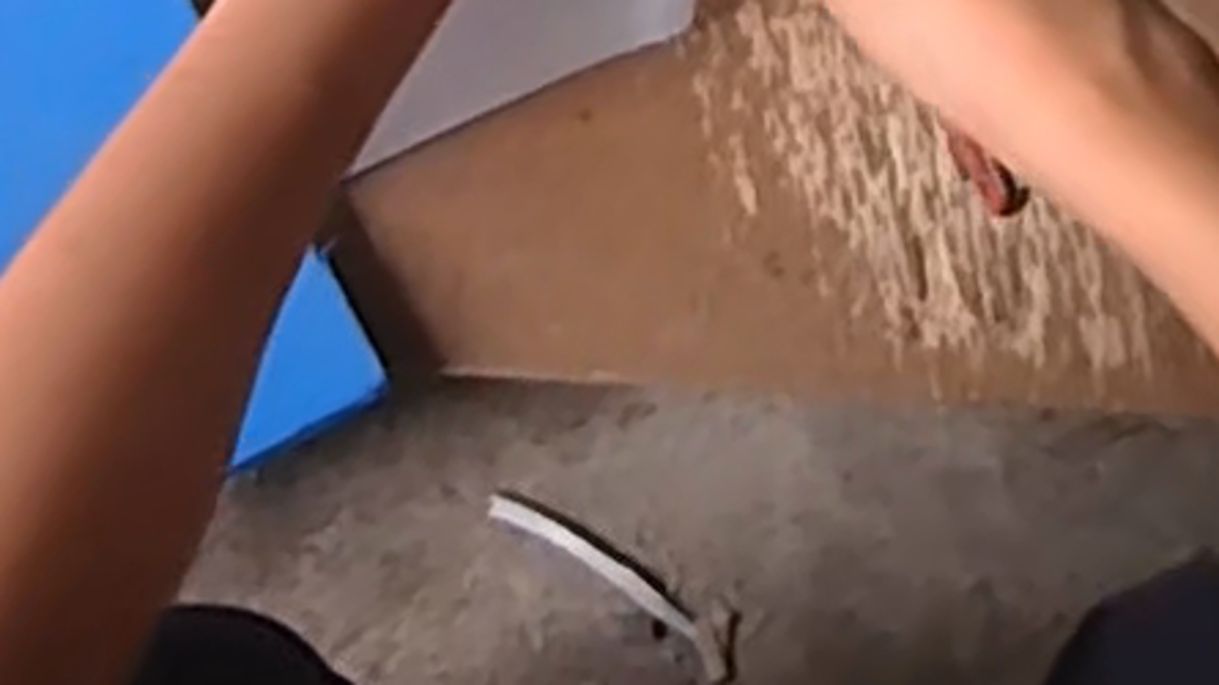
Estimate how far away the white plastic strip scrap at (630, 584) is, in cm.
73.5
